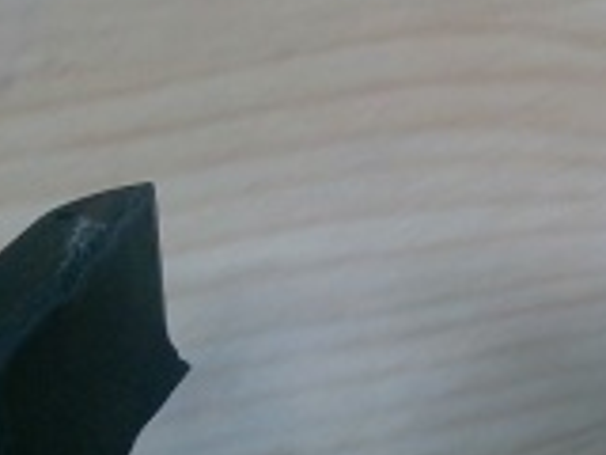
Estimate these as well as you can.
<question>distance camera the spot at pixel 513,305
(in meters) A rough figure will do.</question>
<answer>0.13</answer>
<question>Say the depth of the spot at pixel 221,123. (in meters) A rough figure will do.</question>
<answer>0.16</answer>
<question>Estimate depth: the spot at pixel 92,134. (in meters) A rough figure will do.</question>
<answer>0.16</answer>
